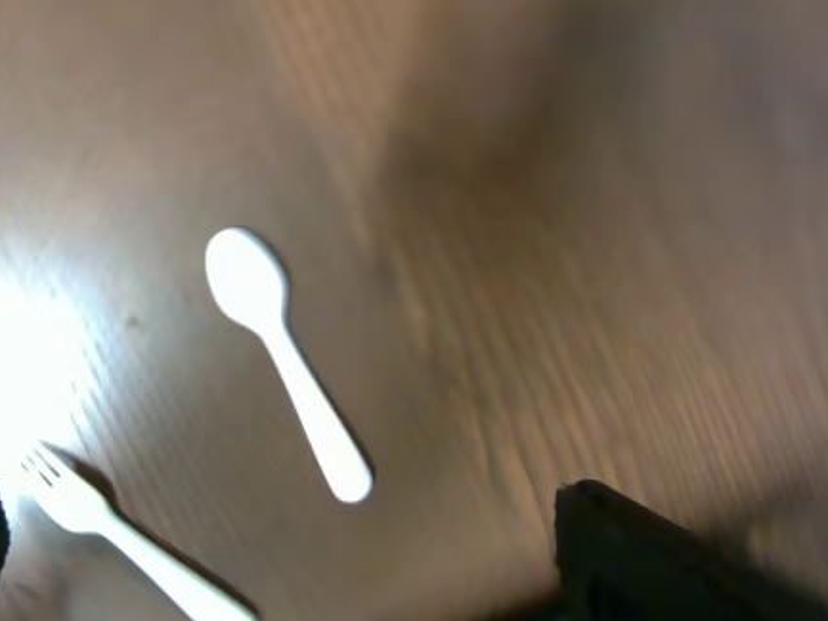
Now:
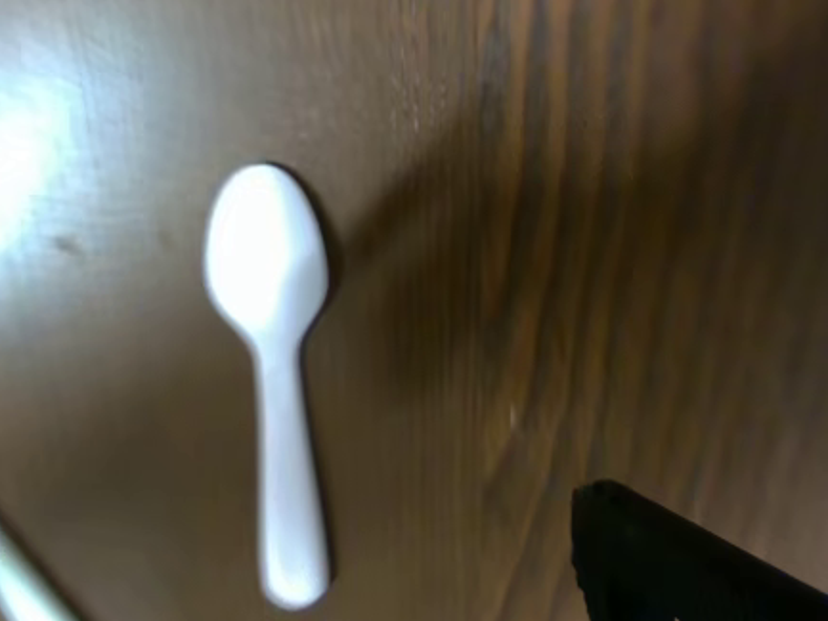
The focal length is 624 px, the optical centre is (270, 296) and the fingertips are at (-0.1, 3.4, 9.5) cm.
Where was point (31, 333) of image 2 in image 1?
[125, 387]
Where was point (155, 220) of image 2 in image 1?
[178, 286]
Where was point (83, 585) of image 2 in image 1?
[219, 567]
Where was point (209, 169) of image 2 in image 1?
[195, 247]
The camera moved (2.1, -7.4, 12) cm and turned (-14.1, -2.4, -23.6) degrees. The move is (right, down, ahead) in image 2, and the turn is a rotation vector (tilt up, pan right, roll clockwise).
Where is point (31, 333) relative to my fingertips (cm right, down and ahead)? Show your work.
Same point in image 1: (125, 387)
Lens distortion: small
Without the rotation = (125, 387) rotated by (14.1, 2.4, 23.6) degrees = (158, 176)
Disparity in y = 176 - 333 = -157 px
Pixels from centre = 176 - 296 = -120 px
Depth = (focal length * move down - pixels from centre * move ahead) / disparity = (624 * (-7.4) - (-120) * 12) / (-157) = (-4617.6 - (-1440)) / (-157) = -3177.6 / (-157) = 20.2 cm
Right of the camera = (x - centre x) * depth / focal length = (31 - 270) * 20.2 / 624 = -7.7 cm
Down from the camera = (y - centre y) * depth / focal length = (333 - 296) * 20.2 / 624 = 1.2 cm
Offset = (right, down, depth) - fingertips = (-7.7, 1.2, 20.2) - (-0.1, 3.4, 9.5) = (-7.6, -2.2, 10.7) cm
Would the fingertips close on that exact spot? no
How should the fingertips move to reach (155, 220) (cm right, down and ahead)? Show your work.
Same point in image 1: (178, 286)
Lens distortion: small
Without the rotation = (178, 286) rotated by (14.1, 2.4, 23.6) degrees = (245, 101)
Disparity in y = 101 - 220 = -119 px
Pixels from centre = 101 - 296 = -195 px
Depth = (focal length * move down - pixels from centre * move ahead) / disparity = (624 * (-7.4) - (-195) * 12) / (-119) = (-4617.6 - (-2340)) / (-119) = -2277.6 / (-119) = 19.1 cm
Right of the camera = (x - centre x) * depth / focal length = (155 - 270) * 19.1 / 624 = -3.5 cm
Down from the camera = (y - centre y) * depth / focal length = (220 - 296) * 19.1 / 624 = -2.3 cm
Offset = (right, down, depth) - fingertips = (-3.5, -2.3, 19.1) - (-0.1, 3.4, 9.5) = (-3.4, -5.7, 9.6) cm
Would the fingertips close on that exact spot? no
